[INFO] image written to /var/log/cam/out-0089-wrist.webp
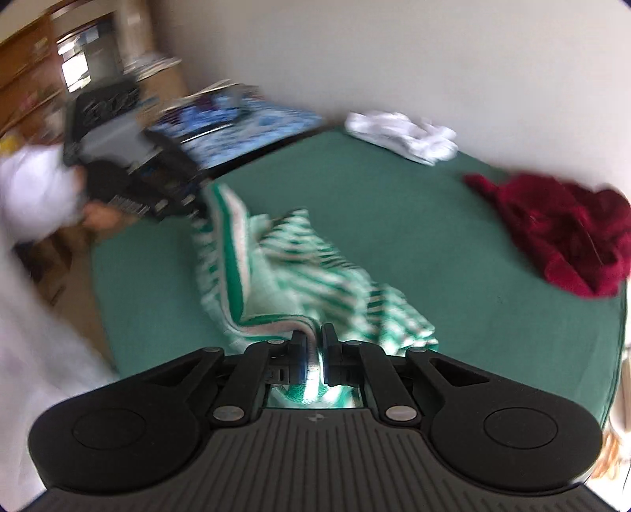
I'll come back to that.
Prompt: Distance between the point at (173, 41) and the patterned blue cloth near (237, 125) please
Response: Straight-line distance, the point at (173, 41) to the patterned blue cloth near (237, 125): 144.1 cm.

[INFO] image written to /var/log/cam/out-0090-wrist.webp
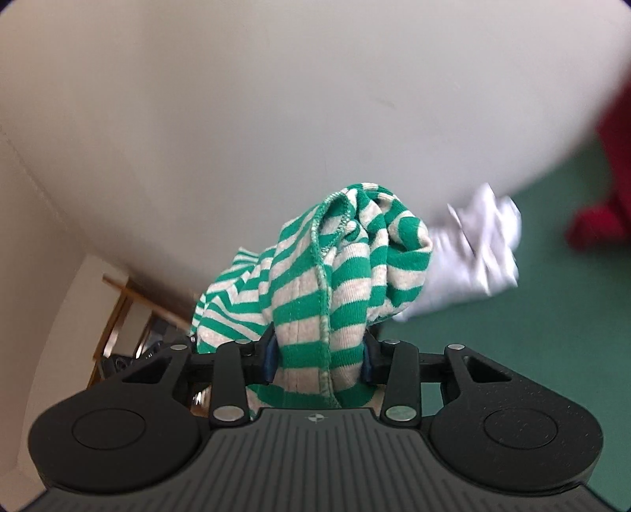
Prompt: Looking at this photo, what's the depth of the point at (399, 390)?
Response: The point at (399, 390) sits 6.6 cm from the camera.

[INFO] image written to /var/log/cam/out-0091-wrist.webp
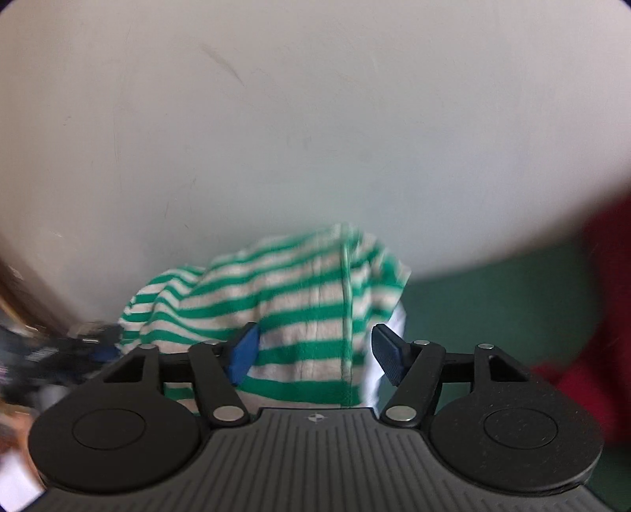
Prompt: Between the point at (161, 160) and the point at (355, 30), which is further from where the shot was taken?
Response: Of the point at (355, 30) and the point at (161, 160), the one with the larger depth is the point at (161, 160).

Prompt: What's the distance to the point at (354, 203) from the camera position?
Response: The picture puts the point at (354, 203) at a depth of 21.2 cm.

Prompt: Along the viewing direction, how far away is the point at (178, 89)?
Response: The picture puts the point at (178, 89) at a depth of 17.7 cm.

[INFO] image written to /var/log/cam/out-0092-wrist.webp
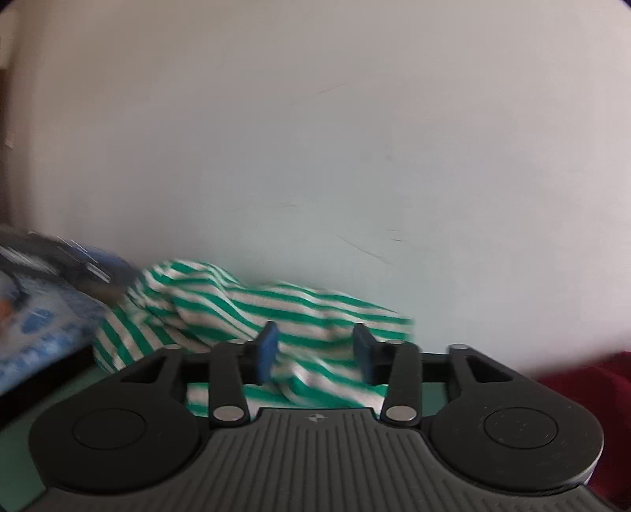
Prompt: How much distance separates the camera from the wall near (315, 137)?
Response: Seen from the camera, the wall near (315, 137) lies at a depth of 26.0 cm.

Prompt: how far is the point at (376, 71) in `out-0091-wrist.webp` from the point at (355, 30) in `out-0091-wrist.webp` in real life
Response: Straight-line distance, the point at (355, 30) in `out-0091-wrist.webp` to the point at (376, 71) in `out-0091-wrist.webp`: 2.8 cm.

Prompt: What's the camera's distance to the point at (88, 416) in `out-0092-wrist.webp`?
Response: The depth at the point at (88, 416) in `out-0092-wrist.webp` is 4.3 cm.

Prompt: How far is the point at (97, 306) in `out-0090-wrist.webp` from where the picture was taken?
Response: The z-distance from the camera to the point at (97, 306) in `out-0090-wrist.webp` is 209.2 cm.

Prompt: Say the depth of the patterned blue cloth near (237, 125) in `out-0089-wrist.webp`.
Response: The patterned blue cloth near (237, 125) in `out-0089-wrist.webp` sits 86.4 cm from the camera.

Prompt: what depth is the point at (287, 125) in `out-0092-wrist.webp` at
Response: The distance between the camera and the point at (287, 125) in `out-0092-wrist.webp` comes out to 26.6 cm.

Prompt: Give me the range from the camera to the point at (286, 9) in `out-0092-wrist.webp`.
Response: Along the camera's viewing axis, the point at (286, 9) in `out-0092-wrist.webp` is 22.1 cm out.

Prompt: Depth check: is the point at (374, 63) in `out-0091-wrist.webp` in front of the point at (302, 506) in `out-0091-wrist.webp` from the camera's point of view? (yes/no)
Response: no

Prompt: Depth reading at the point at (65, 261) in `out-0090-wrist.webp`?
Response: The estimated depth of the point at (65, 261) in `out-0090-wrist.webp` from the camera is 171.3 cm.

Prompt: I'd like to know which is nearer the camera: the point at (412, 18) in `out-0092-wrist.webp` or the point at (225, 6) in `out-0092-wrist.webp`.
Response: Of the point at (412, 18) in `out-0092-wrist.webp` and the point at (225, 6) in `out-0092-wrist.webp`, the shallower in depth is the point at (412, 18) in `out-0092-wrist.webp`.

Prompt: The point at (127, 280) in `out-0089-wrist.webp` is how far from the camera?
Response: The depth of the point at (127, 280) in `out-0089-wrist.webp` is 40.7 cm.

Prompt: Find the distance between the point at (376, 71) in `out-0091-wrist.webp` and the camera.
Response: The point at (376, 71) in `out-0091-wrist.webp` sits 14.4 cm from the camera.

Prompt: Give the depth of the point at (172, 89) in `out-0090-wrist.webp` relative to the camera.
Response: The estimated depth of the point at (172, 89) in `out-0090-wrist.webp` from the camera is 39.6 cm.

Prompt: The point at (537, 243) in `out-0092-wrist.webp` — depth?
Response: The z-distance from the camera to the point at (537, 243) in `out-0092-wrist.webp` is 20.8 cm.

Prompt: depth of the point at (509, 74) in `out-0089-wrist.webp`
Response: The depth of the point at (509, 74) in `out-0089-wrist.webp` is 40.4 cm.

